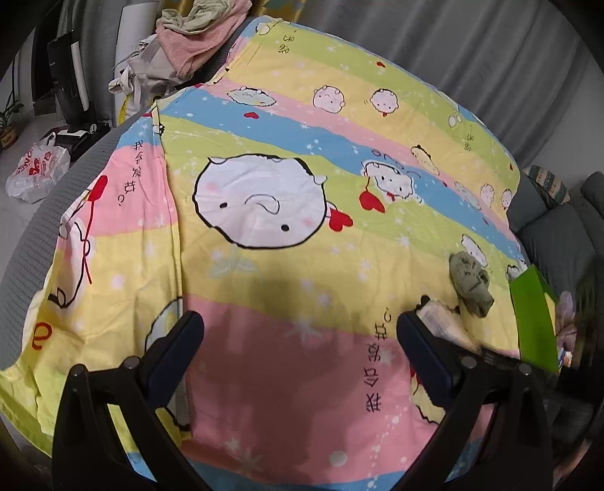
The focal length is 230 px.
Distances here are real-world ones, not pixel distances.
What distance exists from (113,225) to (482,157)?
2.745 ft

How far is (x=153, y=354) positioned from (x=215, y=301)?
88 millimetres

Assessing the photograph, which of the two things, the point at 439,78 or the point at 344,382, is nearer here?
the point at 344,382

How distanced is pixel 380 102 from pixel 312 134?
10.01 inches

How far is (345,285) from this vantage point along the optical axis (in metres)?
0.204

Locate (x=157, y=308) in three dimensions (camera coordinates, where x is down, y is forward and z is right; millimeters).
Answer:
(38, 121, -90)

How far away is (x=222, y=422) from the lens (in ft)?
0.344

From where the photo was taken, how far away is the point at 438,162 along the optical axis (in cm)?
52.6

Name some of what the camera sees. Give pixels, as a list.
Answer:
- dark upright appliance (70, 79)
- white plastic bag (35, 170)
- grey curtain (471, 48)

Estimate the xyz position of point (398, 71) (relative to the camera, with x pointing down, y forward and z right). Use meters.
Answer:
(-0.453, 0.432, 0.248)

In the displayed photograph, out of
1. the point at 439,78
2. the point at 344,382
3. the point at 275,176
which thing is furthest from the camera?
the point at 439,78

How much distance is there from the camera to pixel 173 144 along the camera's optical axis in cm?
22.9

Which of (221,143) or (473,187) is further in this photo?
(473,187)

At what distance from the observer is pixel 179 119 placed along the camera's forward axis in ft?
0.867

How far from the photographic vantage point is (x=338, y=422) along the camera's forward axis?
0.408 ft

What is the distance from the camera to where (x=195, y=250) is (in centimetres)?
17.0

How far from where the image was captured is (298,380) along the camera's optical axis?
13.9cm

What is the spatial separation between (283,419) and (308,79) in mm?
580
